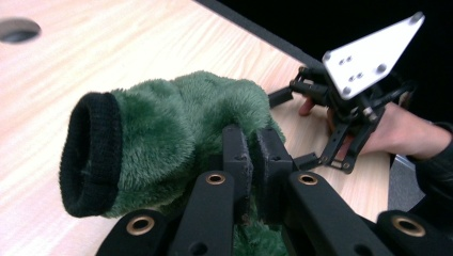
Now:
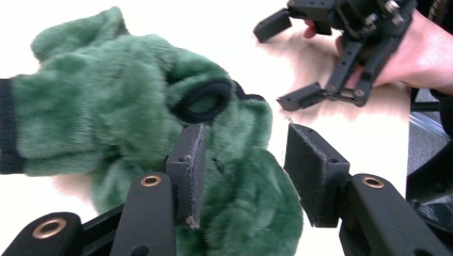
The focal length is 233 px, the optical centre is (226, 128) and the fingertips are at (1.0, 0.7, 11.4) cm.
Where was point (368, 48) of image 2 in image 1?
[353, 126]
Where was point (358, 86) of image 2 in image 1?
[345, 160]
